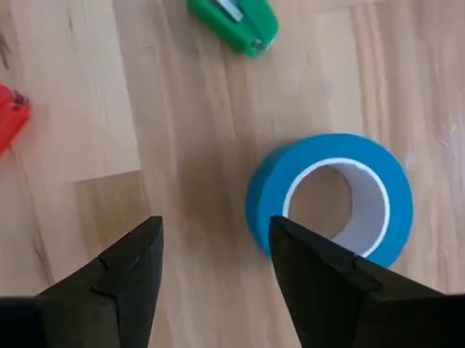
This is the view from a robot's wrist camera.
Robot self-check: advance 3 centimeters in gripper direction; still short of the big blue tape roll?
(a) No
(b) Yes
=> a
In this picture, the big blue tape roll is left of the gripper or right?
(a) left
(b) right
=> b
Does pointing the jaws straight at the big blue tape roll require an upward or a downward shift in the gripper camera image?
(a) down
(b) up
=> a
